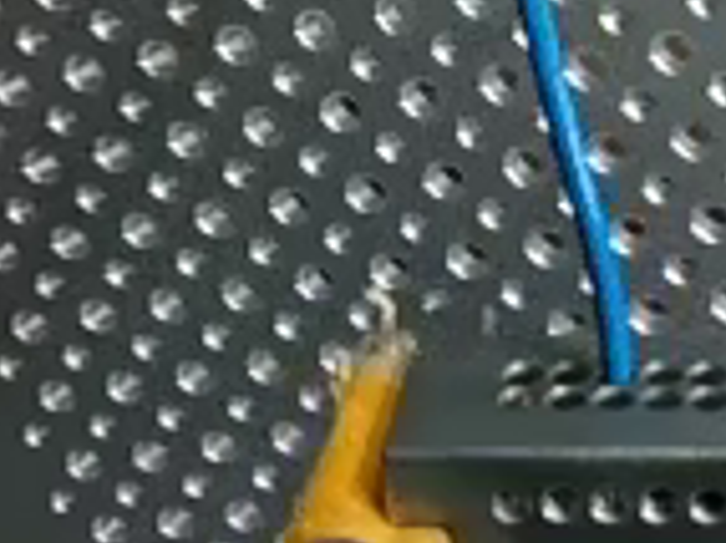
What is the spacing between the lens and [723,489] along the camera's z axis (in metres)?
0.110

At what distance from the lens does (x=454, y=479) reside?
0.114m

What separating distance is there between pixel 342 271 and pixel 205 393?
0.177 feet

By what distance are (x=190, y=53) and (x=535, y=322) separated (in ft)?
0.333

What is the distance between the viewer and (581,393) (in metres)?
0.118

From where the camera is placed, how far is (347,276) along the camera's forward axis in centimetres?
37.4

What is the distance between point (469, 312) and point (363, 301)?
2.7cm

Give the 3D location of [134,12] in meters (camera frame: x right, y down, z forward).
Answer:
(-0.052, -0.060, 0.367)

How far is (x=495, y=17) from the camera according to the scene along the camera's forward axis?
33.5cm

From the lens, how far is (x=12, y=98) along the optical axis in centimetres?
38.9

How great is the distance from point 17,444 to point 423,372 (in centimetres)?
32.2

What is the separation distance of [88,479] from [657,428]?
330mm

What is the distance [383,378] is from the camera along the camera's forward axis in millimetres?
131

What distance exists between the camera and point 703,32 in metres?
0.319

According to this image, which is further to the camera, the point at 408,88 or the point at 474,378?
the point at 408,88

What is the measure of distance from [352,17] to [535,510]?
0.246 metres

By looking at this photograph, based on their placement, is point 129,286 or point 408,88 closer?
point 408,88

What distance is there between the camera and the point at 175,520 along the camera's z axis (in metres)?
0.425

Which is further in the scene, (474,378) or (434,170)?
(434,170)

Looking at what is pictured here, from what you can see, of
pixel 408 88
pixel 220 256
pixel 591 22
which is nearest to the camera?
pixel 591 22

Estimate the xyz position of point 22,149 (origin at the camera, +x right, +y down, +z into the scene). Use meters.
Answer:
(-0.081, -0.030, 0.392)

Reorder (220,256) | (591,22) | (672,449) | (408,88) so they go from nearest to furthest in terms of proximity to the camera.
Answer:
(672,449) < (591,22) < (408,88) < (220,256)

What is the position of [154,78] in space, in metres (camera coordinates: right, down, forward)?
(-0.048, -0.045, 0.372)
